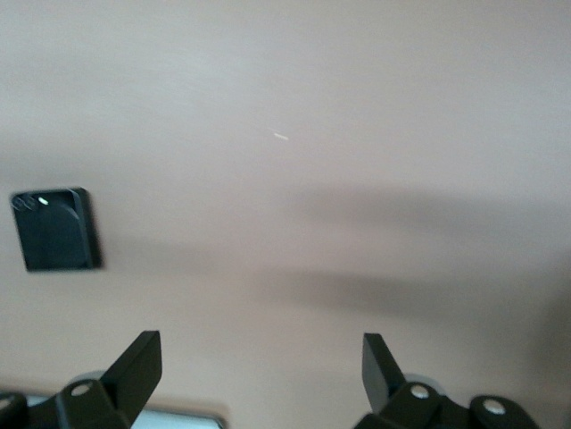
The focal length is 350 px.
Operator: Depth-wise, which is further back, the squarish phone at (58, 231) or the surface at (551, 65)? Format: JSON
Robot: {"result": "squarish phone at (58, 231)"}
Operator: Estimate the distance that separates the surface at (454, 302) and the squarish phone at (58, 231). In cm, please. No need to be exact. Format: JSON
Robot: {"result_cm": 39}
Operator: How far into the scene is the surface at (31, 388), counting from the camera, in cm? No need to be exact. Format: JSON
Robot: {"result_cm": 40}
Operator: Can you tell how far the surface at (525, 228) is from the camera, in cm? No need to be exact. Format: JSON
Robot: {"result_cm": 30}
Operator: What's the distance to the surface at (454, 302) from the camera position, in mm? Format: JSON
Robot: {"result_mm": 324}
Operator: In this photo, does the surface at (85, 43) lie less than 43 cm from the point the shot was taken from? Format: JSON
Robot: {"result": true}
